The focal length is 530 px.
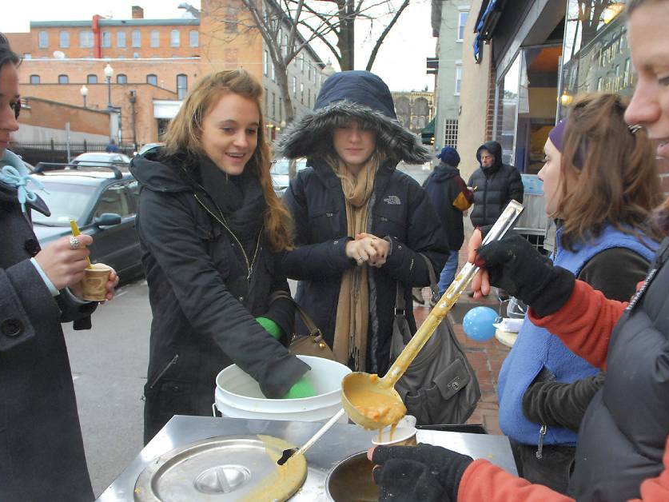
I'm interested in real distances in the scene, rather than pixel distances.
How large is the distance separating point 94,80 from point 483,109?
5021cm

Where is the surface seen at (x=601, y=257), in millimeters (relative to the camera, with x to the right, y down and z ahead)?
(782, 20, 1531)

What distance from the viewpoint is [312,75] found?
6169 centimetres

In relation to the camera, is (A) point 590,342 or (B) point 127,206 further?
(B) point 127,206

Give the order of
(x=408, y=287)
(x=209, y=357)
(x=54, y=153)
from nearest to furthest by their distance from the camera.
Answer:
(x=209, y=357), (x=408, y=287), (x=54, y=153)

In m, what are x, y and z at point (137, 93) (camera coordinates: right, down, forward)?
(-15.02, -12.07, 40.70)

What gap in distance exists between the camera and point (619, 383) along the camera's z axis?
868 millimetres

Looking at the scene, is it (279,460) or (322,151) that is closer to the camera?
(279,460)

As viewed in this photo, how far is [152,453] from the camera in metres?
1.18

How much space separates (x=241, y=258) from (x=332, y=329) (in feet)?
2.34

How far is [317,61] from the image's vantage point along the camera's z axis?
2363cm

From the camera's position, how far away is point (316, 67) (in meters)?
32.6

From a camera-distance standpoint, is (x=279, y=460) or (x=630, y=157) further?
(x=630, y=157)

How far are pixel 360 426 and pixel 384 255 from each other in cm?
116

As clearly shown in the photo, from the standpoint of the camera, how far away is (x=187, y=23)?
2234 inches

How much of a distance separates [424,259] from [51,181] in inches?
240

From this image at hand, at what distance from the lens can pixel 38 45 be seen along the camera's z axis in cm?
6213

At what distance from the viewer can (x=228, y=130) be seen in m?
2.02

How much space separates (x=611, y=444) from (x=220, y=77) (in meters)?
1.80

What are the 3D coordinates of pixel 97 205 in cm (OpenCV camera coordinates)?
(-304, -59, 683)

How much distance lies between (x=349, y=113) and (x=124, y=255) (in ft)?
18.3

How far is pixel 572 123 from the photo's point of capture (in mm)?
1664

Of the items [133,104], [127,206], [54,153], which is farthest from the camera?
[133,104]
